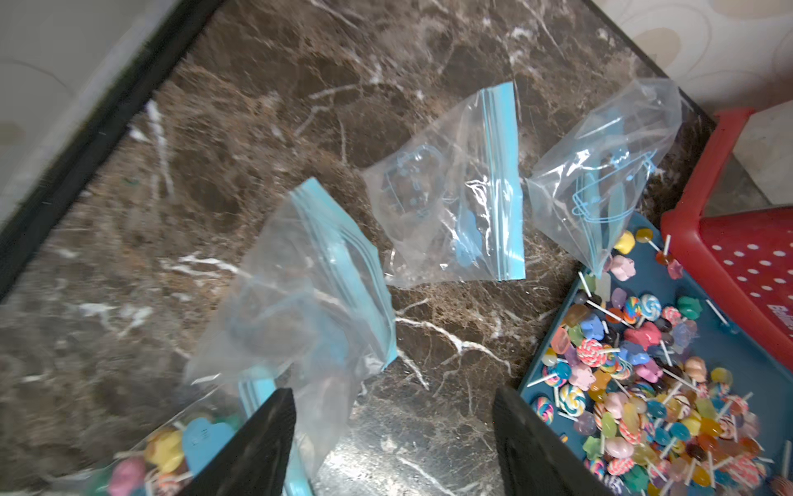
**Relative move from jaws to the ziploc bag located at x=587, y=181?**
right: 5.6 inches, up: 1.5 inches, forward: 5.5 inches

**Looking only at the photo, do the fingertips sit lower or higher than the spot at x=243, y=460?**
higher

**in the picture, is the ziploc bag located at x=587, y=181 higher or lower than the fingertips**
higher

